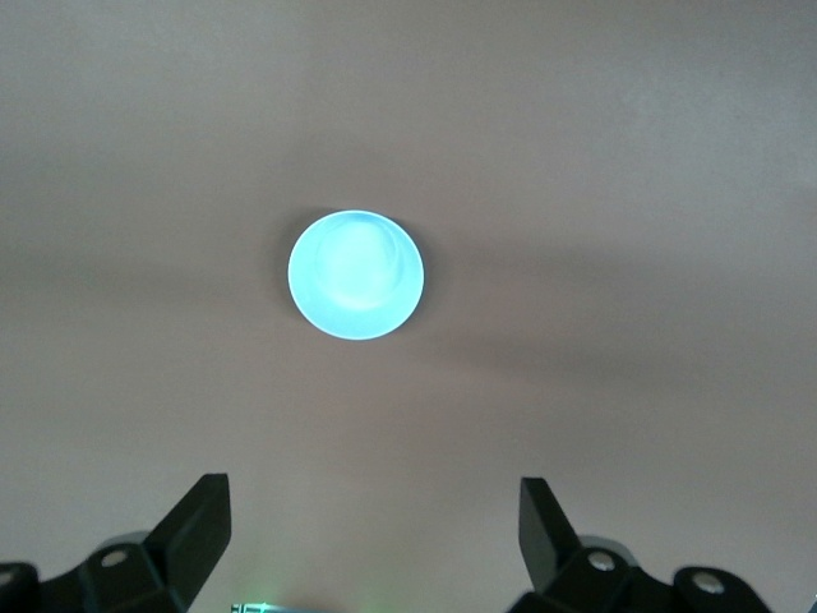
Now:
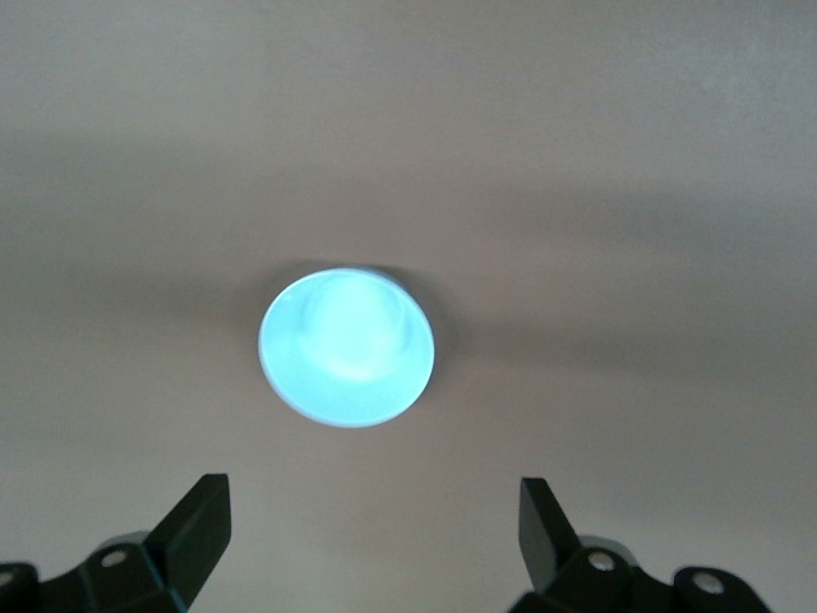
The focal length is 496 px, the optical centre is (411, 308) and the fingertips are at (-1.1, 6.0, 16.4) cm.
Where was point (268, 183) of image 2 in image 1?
[301, 144]
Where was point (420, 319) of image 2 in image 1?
[414, 255]
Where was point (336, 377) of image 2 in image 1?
[337, 304]
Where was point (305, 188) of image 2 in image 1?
[331, 150]
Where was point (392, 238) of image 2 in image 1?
[395, 194]
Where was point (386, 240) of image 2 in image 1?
[390, 195]
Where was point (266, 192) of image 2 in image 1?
[298, 151]
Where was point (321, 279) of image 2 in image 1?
[337, 220]
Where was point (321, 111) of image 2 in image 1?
[349, 92]
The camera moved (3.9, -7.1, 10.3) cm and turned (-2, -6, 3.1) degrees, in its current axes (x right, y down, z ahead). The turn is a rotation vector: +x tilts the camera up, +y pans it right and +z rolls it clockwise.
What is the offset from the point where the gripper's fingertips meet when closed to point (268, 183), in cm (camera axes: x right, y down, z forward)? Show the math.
Match in image 1: (301, 144)
Lens distortion: small
Corrected for the turn = (301, 144) rotated by (2, 6, -3.1) degrees = (344, 133)
Shift in x = 344 - 268 = 76 px
Pixels from centre = 344 - 411 = -67 px
Depth = (focal length × move right - pixels from centre × move ahead) / shift = (496 × 3.9 - (-67) × 10.3) / 76 = (1934.4 - (-690.1)) / 76 = 2624.5 / 76 = 34.5 cm
Right of the camera = (x - centre x) × depth / focal length = (268 - 411) × 34.5 / 496 = -9.9 cm
Down from the camera = (y - centre y) × depth / focal length = (183 - 308) × 34.5 / 496 = -8.7 cm
Offset = (right, down, depth) - fingertips = (-9.9, -8.7, 34.5) - (-1.1, 6.0, 16.4) = (-8.8, -14.7, 18.1) cm
Between the fingers? no
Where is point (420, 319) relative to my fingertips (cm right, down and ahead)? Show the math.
Match in image 1: (414, 255)
Lens distortion: small
Corrected for the turn = (414, 255) rotated by (2, 6, -3.1) degrees = (463, 236)
Shift in y = 236 - 319 = -83 px
Pixels from centre = 236 - 308 = -72 px
Depth = (focal length × move down - pixels from centre × move ahead) / shift = (496 × (-7.1) - (-72) × 10.3) / (-83) = (-3521.6 - (-741.6)) / (-83) = -2780 / (-83) = 33.5 cm
Right of the camera = (x - centre x) × depth / focal length = (420 - 411) × 33.5 / 496 = 0.6 cm
Down from the camera = (y - centre y) × depth / focal length = (319 - 308) × 33.5 / 496 = 0.7 cm
Offset = (right, down, depth) - fingertips = (0.6, 0.7, 33.5) - (-1.1, 6.0, 16.4) = (1.7, -5.3, 17.1) cm
Between the fingers? no
